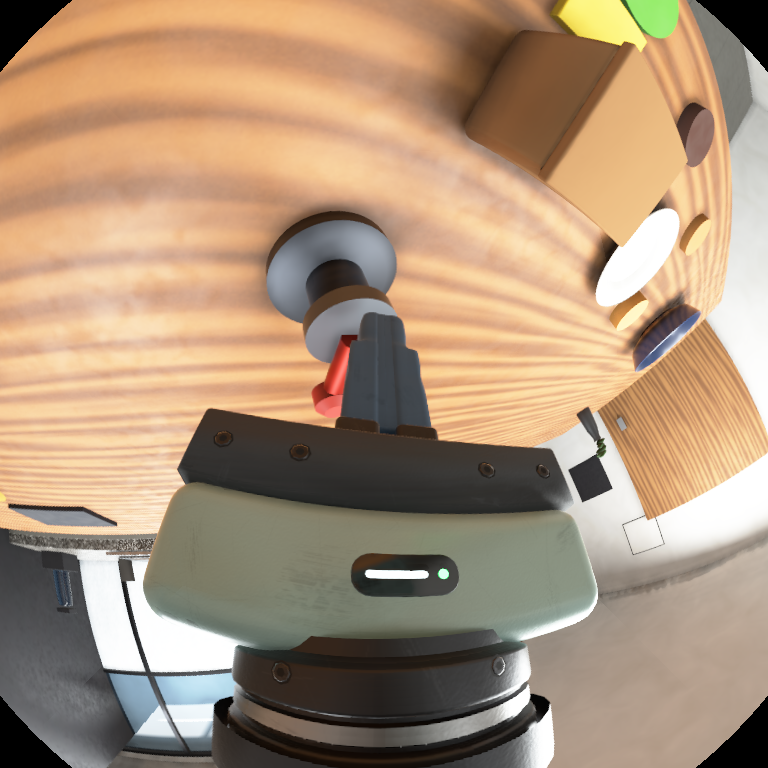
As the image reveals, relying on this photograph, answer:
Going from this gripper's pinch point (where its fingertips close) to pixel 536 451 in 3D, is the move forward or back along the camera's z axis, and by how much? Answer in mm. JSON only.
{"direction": "back", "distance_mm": 77}

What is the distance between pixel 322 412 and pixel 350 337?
0.068 metres

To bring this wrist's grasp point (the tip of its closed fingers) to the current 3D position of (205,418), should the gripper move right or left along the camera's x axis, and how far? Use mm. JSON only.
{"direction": "left", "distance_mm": 39}

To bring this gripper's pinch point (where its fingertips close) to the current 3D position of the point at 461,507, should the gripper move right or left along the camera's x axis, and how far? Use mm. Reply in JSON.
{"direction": "right", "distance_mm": 19}

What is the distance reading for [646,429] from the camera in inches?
82.22

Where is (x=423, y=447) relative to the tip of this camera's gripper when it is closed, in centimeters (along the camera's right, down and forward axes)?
(1.2, 3.9, -8.3)

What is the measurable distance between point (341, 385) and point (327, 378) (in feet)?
0.037

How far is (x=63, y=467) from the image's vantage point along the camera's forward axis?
0.285 metres

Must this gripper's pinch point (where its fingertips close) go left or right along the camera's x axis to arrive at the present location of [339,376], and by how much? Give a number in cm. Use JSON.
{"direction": "left", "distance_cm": 2.7}

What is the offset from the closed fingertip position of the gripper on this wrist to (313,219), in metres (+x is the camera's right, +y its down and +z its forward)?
(-0.043, -0.084, 0.019)

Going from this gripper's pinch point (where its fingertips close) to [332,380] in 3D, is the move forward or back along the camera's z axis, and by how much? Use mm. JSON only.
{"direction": "forward", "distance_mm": 51}

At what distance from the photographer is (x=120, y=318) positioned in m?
0.170

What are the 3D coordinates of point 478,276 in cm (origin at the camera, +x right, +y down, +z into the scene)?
(9.5, -10.9, 27.8)

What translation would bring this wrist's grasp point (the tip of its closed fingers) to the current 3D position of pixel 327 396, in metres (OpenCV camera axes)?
(-0.038, 0.033, 0.062)

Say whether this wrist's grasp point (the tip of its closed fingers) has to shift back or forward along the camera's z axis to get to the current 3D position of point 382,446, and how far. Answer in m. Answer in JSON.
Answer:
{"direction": "back", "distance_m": 0.085}

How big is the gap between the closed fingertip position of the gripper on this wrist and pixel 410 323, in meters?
0.167

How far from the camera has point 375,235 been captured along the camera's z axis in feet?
0.612

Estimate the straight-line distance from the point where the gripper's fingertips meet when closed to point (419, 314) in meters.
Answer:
0.163

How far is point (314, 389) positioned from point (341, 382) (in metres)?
0.031

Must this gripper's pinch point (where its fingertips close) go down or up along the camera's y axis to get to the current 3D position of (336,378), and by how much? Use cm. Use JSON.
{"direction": "down", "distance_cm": 2.0}
